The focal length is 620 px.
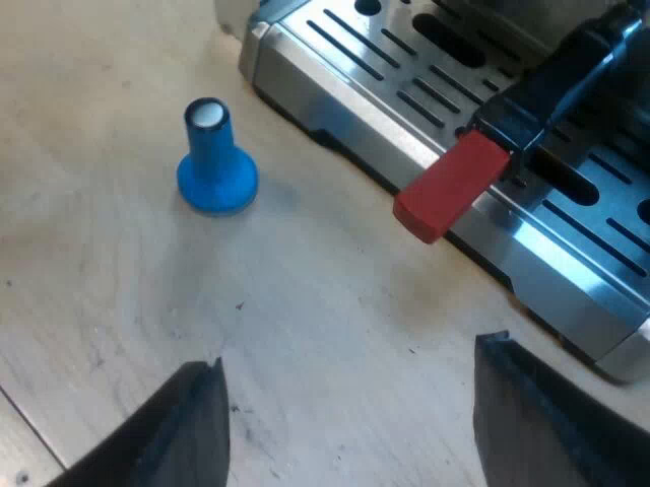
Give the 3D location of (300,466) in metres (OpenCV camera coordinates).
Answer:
(-0.018, 0.112, 0.328)

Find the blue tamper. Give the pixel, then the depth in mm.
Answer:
(215, 162), 365 mm

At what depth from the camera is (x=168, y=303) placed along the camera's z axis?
0.366 m

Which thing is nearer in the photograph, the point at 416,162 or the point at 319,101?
the point at 416,162

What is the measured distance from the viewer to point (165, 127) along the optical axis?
425 millimetres

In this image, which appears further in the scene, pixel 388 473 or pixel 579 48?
pixel 388 473

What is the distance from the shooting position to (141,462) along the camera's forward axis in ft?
0.265

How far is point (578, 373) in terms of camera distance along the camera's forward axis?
36.4cm

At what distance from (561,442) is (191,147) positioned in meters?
0.313

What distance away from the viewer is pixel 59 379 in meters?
0.341

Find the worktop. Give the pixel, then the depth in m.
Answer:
(305,304), 0.371 m

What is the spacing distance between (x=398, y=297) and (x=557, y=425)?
29.3 centimetres

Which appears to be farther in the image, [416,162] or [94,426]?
[416,162]

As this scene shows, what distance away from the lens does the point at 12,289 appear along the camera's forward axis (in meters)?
0.363

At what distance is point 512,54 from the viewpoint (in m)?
0.403

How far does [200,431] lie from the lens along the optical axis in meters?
0.104

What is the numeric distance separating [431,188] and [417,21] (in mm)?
220

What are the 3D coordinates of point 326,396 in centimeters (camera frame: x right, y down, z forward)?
(-0.4, 7.9, 34.6)

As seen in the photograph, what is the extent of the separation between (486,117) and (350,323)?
0.164m
